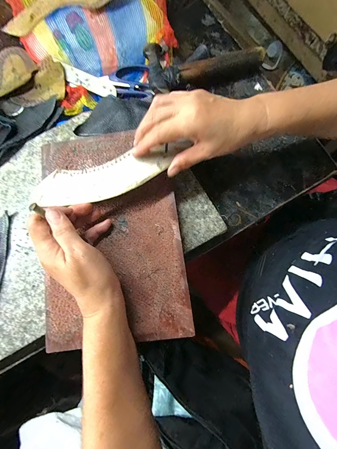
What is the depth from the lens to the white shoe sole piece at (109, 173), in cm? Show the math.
Edge pixels: (36, 188), (189, 146)
True size across the view ≈ 20.3 cm
Size in the image = √((189 - 36)² + (188 - 146)²) = 159 px
Focal length ≈ 220 px
Distance = focal length × true size / size in the image = 220 × 20.3 / 159 = 28.1 cm
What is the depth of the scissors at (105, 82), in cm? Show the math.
Edge pixels: (64, 76), (152, 96)
True size across the view ≈ 14.7 cm
Size in the image = √((152 - 64)² + (96 - 76)²) = 90 px
Distance = focal length × true size / size in the image = 220 × 14.7 / 90 = 35.9 cm
